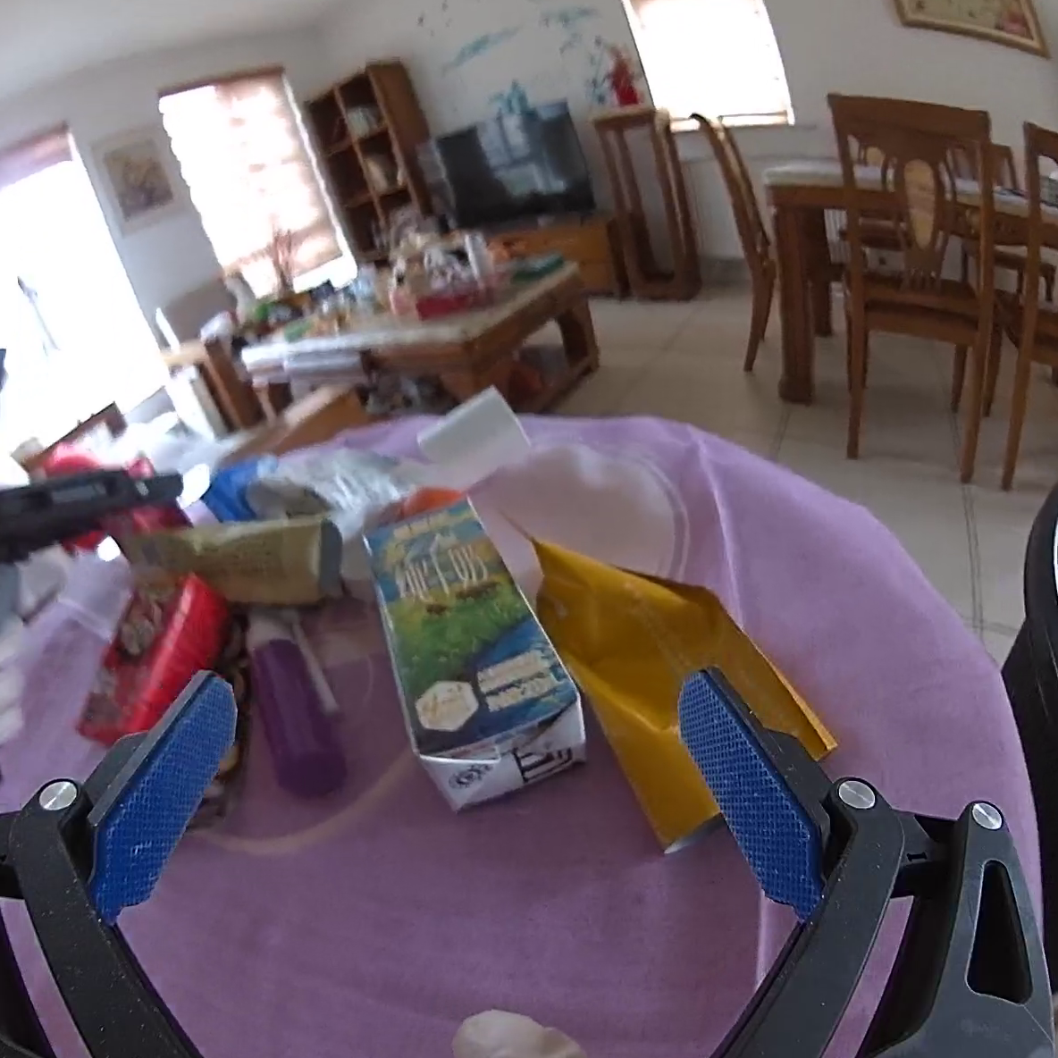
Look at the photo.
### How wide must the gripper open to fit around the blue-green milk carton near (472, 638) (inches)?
1.6 in

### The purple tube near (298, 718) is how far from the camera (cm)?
16.4 cm

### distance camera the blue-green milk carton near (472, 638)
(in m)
0.144 m

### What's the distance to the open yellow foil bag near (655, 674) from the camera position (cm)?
14.3 cm

